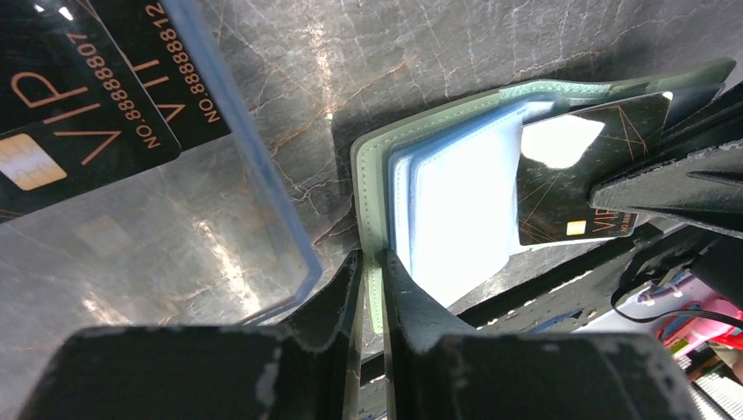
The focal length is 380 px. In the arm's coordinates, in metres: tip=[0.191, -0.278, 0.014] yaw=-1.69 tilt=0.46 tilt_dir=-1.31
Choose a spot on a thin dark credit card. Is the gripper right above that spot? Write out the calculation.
Thin dark credit card: at (583, 143)
Spot straight below the gripper: (362, 241)
Error right in the picture ≈ 0.089 m
Error up in the picture ≈ 0.034 m
Picture right, in the arm's axes = (cos(yaw), sin(yaw)) = (cos(-1.69), sin(-1.69)) = (-0.119, -0.993)
Picture up, in the arm's axes = (-sin(yaw), cos(yaw)) = (0.993, -0.119)
Move = error right * picture right + error up * picture up = 0.089 * (-0.119, -0.993) + 0.034 * (0.993, -0.119) = (0.023, -0.092) m
Goal = tip + move = (0.191, -0.278) + (0.023, -0.092) = (0.214, -0.370) m
Length of the move = sqrt(0.023^2 + (-0.092)^2) = 0.095 m
Lined up (within 0.02 m)? 0.095 >= 0.02, so no
